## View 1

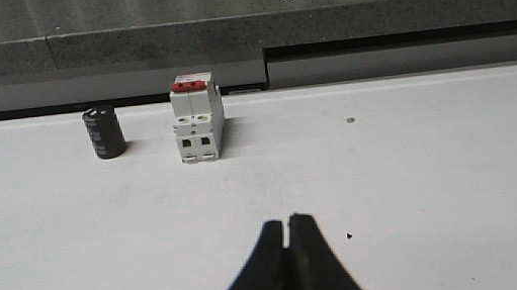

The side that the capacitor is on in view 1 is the left.
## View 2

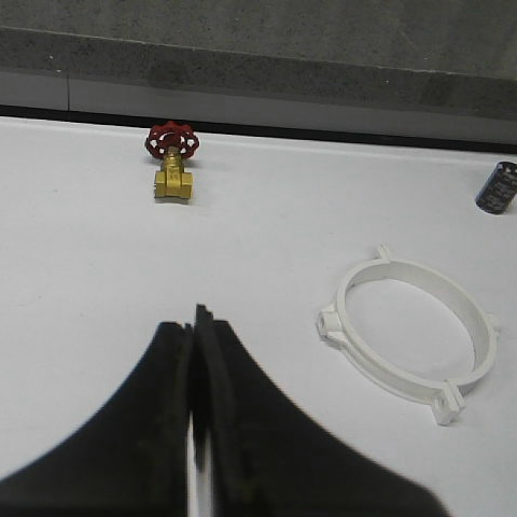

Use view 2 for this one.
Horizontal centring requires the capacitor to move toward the left.
